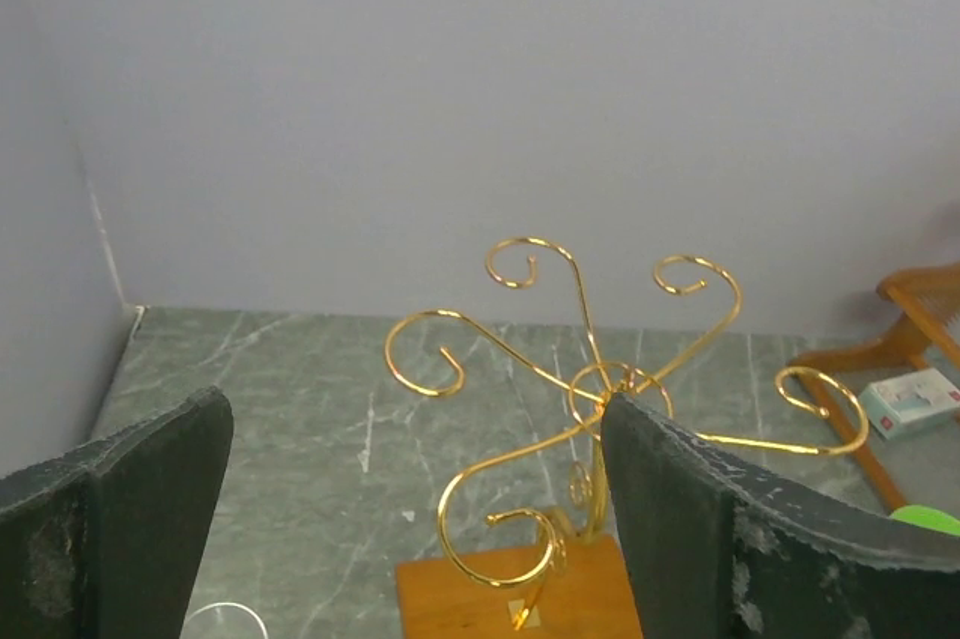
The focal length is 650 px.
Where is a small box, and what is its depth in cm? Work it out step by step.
Location: (915, 400)
Edges: (909, 374), (924, 430)
Size in pixels = √((924 - 909)² + (430 - 374)²) = 58 px
Actual size ≈ 6.7 cm
Depth = focal length · actual size / size in pixels = 650 · 6.7 / 58 = 75.1 cm
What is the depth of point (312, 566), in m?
0.594
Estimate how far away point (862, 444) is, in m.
0.721
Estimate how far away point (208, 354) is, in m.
0.753
